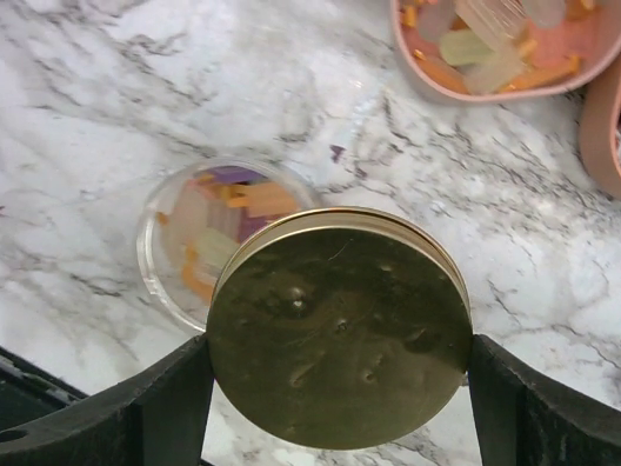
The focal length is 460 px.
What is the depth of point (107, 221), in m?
0.26
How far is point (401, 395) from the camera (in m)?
0.15
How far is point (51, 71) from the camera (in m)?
0.24
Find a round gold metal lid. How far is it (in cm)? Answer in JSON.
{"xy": [340, 328], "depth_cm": 14.0}
